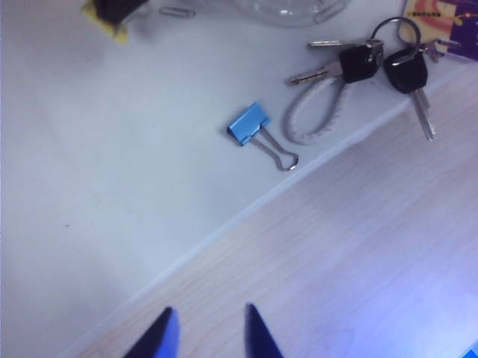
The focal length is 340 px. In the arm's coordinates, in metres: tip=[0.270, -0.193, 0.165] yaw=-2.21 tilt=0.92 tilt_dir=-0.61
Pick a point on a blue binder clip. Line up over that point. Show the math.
Blue binder clip: at (249, 126)
Where the gripper would land: (238, 324)
Offset right in the image ≈ 0.007 m
Offset up in the image ≈ 0.113 m
Image right, in the arm's axes = (cos(yaw), sin(yaw)) = (cos(-2.21), sin(-2.21)) = (-0.597, -0.803)
Image up, in the arm's axes = (-sin(yaw), cos(yaw)) = (0.803, -0.597)
Move = offset right × image right + offset up × image up = 0.007 × (-0.597, -0.803) + 0.113 × (0.803, -0.597) = (0.087, -0.073) m
Goal = tip + move = (0.270, -0.193) + (0.087, -0.073) = (0.357, -0.266) m
Length of the move = √(0.087² + (-0.073)²) = 0.114 m
Lined up already (within 0.02 m)? 0.114 ≥ 0.02, so no
